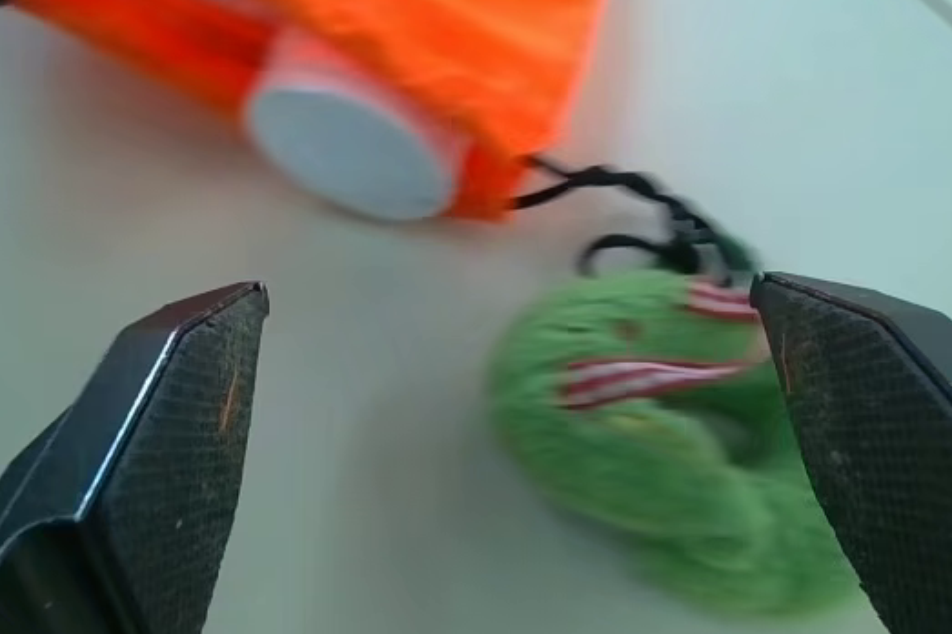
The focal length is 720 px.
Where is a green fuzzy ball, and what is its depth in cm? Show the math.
Position in the image: (729, 529)
Opposite edges: (589, 279), (716, 609)
Span in the image = sqrt((716 - 589)**2 + (609 - 279)**2) = 354 px
Physical span ~ 5.9 cm
Depth = focal length * physical span / span in the image = 720 * 5.9 / 354 = 12.0 cm
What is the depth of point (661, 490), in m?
0.116
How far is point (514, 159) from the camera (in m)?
0.137
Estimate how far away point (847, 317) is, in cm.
7.9
